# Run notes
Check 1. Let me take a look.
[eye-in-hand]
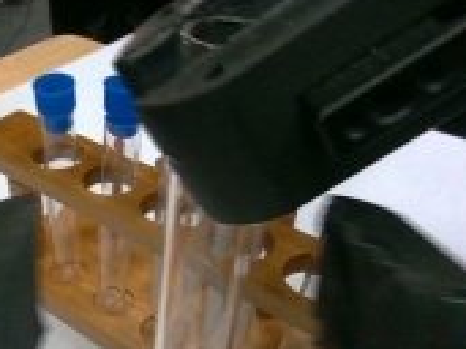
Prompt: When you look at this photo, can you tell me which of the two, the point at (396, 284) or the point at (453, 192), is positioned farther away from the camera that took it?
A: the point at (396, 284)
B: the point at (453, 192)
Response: B

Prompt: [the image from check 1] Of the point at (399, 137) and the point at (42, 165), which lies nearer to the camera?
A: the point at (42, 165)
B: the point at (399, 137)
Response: B

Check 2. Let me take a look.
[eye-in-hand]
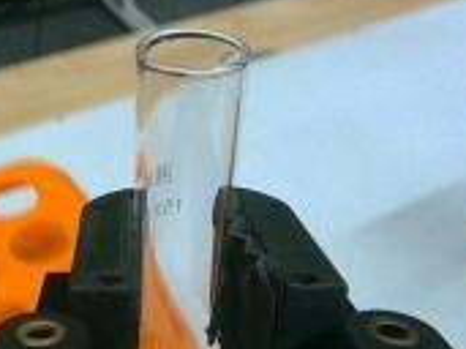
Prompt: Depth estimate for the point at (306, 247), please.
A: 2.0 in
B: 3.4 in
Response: B

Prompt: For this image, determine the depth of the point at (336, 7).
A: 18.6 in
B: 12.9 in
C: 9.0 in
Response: A

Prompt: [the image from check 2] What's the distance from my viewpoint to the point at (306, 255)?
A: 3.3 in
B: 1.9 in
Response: A

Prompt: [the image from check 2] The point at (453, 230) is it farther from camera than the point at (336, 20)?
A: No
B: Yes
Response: A

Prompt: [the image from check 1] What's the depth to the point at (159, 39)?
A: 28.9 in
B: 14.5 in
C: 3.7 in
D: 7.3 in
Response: C

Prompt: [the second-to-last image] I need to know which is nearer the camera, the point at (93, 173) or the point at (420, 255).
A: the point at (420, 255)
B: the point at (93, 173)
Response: A

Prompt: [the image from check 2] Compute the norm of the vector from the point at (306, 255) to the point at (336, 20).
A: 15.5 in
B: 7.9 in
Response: A

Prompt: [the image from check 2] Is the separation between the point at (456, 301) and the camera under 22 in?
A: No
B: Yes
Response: B

